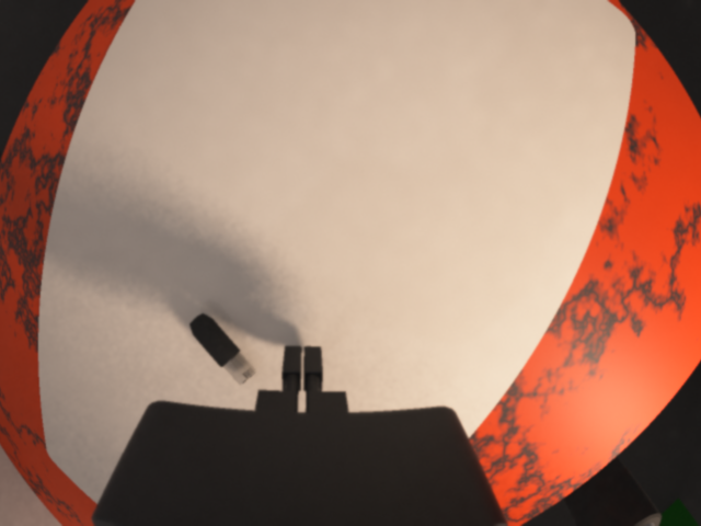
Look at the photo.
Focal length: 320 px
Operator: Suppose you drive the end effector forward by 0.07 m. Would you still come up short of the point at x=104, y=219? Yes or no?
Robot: no
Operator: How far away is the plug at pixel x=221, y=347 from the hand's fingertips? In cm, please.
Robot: approx. 4.6 cm
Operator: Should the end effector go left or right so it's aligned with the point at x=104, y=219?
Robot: left
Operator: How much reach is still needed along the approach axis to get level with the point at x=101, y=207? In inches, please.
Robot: approx. 2.4 in
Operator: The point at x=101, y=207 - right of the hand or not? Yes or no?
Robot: no
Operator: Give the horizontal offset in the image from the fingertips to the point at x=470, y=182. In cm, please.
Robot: right: 8.3 cm
